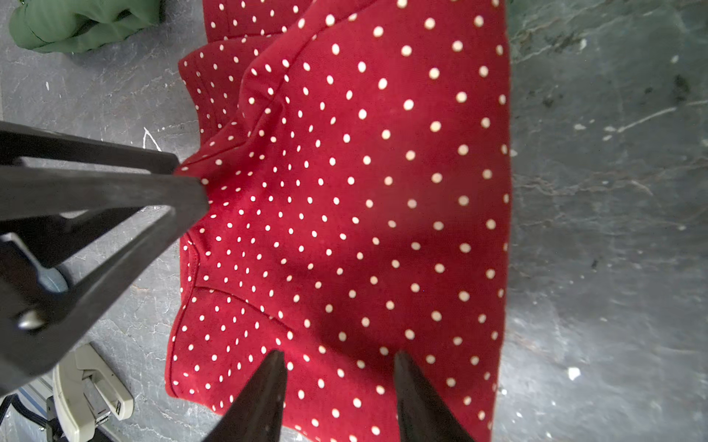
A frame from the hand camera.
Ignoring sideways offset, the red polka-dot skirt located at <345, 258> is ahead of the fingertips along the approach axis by 3.6 centimeters.
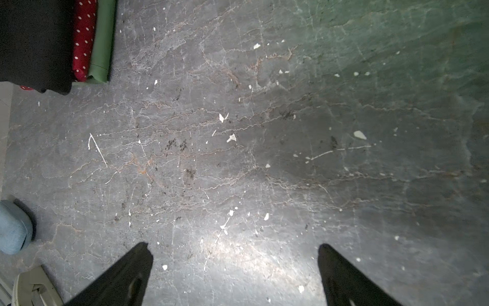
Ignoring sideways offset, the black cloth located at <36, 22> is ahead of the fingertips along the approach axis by 18.7 centimeters.
